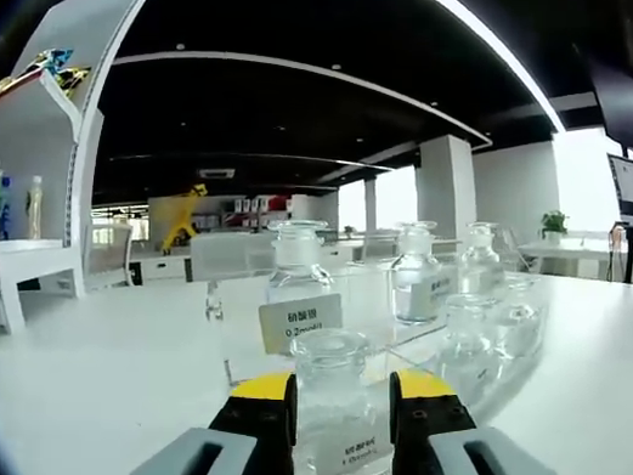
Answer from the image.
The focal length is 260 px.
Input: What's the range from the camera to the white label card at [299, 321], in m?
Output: approximately 0.143m
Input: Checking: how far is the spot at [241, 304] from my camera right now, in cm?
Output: approximately 14.6cm
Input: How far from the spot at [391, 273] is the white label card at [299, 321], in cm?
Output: approximately 9.5cm
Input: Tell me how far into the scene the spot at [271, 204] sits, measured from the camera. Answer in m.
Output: approximately 5.515m
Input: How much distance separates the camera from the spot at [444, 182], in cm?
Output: approximately 392.6cm
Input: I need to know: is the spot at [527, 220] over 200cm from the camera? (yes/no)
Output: yes
